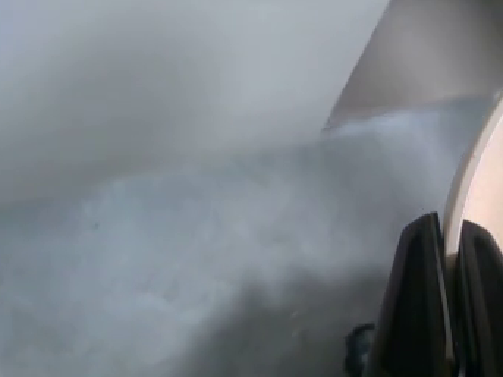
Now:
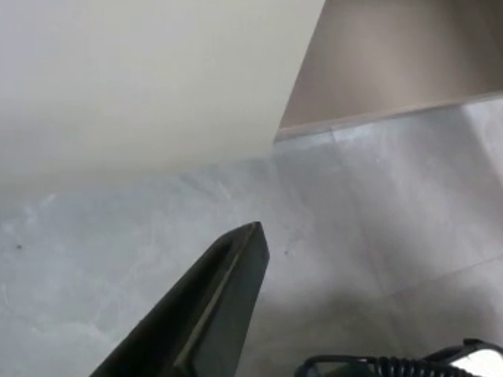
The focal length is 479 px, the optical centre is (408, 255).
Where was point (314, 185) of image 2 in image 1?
[354, 171]
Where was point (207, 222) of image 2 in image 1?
[258, 204]
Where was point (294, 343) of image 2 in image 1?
[336, 317]
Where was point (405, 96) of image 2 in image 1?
[441, 87]
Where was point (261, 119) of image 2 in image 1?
[314, 110]
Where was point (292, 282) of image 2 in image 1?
[334, 260]
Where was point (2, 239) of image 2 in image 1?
[81, 219]
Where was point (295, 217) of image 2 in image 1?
[337, 201]
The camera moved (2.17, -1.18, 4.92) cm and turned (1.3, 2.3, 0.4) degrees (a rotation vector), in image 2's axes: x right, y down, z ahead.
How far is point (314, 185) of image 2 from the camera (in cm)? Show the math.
Match in image 1: (354, 171)
Lens distortion: small
Without the rotation = (354, 171) rotated by (-1.3, -2.3, -0.4) degrees = (334, 182)
Parallax in x = 334 - 314 = 20 px
Pixels from centre = 334 - 408 = -74 px
Depth = (focal length · move right - pixels from centre · move ahead) / parallax = (479 · 2.17 - (-74) · 4.92) / 20 = (1039.43 - (-364.08)) / 20 = 1403.51 / 20 = 70.2 cm
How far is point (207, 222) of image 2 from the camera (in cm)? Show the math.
Match in image 1: (258, 204)
Lens distortion: small
Without the rotation = (258, 204) rotated by (-1.3, -2.3, -0.4) degrees = (237, 215)
Parallax in x = 237 - 207 = 30 px
Pixels from centre = 237 - 408 = -171 px
Depth = (focal length · move right - pixels from centre · move ahead) / parallax = (479 · 2.17 - (-171) · 4.92) / 30 = (1039.43 - (-841.32)) / 30 = 1880.75 / 30 = 62.7 cm
